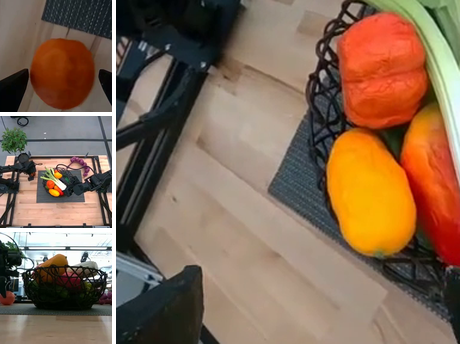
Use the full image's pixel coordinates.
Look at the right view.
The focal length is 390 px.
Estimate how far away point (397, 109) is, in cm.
26.9
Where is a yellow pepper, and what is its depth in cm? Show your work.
Pixel: (372, 192)
Opposite edges: (330, 206), (408, 180)
Apparent size = sqrt((408 - 330)^2 + (206 - 180)^2) = 82 px
True size: about 5.7 cm
Depth = focal length * true size / apparent size = 390 * 5.7 / 82 = 27.1 cm
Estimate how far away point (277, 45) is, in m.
0.518
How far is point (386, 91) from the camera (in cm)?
25.7
